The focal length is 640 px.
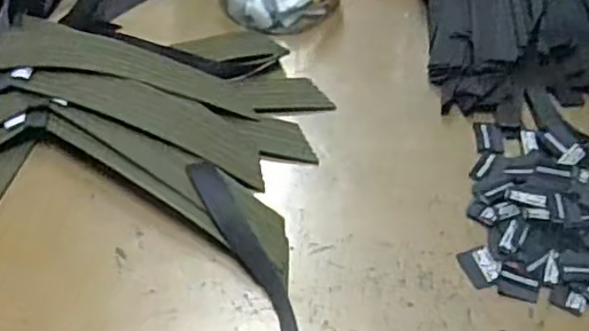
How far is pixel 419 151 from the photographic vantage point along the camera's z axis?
1.449 ft

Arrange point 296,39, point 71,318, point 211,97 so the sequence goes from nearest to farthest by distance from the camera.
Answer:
point 71,318
point 211,97
point 296,39

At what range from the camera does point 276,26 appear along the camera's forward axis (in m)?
0.504

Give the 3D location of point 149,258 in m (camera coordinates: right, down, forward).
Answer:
(-0.089, 0.057, 0.386)

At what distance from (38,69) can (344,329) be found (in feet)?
0.867

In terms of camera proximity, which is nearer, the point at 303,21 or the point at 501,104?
the point at 501,104

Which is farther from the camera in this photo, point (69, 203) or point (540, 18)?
point (540, 18)

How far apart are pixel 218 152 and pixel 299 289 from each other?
0.353 ft

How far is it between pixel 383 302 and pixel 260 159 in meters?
0.125

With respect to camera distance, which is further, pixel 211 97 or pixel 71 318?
pixel 211 97

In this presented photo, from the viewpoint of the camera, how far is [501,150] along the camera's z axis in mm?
441

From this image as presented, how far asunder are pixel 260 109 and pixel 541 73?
203 mm

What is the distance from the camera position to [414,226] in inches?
16.06

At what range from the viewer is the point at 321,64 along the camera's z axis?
0.487 m

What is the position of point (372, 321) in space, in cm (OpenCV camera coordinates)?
(4.5, 9.0, 36.9)

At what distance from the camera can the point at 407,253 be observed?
15.60 inches

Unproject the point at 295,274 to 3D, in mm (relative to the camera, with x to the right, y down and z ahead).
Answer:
(0, 66, 384)

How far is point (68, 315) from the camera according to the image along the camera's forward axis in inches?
14.42

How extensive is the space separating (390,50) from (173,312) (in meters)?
0.258

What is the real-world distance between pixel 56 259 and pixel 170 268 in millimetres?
72

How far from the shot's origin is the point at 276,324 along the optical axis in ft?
1.186

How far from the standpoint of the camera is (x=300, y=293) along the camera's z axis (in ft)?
1.239

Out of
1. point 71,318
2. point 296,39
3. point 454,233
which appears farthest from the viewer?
point 296,39
